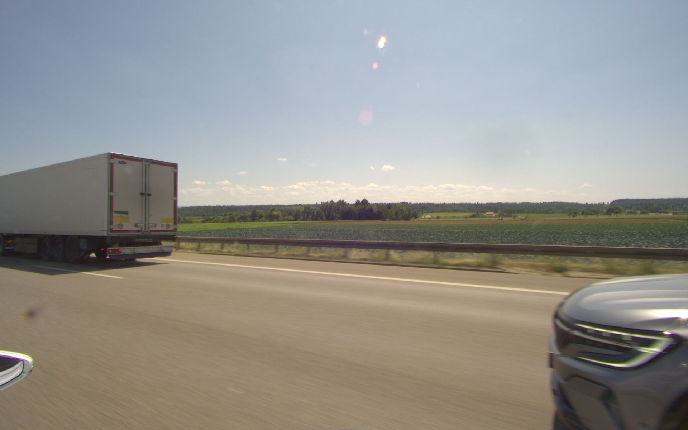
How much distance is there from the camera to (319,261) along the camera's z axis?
14667mm

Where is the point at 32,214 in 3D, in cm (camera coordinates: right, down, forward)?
(-1436, -33, 1621)

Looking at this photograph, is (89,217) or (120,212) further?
(89,217)

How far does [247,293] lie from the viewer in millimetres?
8055

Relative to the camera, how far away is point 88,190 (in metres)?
13.3

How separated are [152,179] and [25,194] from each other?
30.1ft

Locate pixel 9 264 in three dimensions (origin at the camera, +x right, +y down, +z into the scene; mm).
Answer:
(-13523, 1678, 14188)

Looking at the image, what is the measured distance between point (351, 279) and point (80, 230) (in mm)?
11058

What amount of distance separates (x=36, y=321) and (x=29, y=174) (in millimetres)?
14988

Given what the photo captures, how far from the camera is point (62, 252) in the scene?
14724 mm

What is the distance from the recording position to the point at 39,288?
28.5ft

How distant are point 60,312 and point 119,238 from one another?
309 inches

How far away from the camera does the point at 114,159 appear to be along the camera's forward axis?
12.4 m

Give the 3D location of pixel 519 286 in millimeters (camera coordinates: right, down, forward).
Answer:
(4385, 1573, 8833)

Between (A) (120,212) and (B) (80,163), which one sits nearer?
(A) (120,212)

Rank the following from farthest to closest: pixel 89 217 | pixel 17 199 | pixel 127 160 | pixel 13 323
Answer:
pixel 17 199
pixel 89 217
pixel 127 160
pixel 13 323

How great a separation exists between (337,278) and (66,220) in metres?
11.9

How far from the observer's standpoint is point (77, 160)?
1378 cm

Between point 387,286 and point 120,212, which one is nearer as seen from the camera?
point 387,286

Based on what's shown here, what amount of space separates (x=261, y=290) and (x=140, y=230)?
6603 millimetres

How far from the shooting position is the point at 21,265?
13.8 m

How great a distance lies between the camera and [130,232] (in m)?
12.0

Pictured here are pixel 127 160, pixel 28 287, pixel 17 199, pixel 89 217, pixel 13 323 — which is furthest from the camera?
pixel 17 199
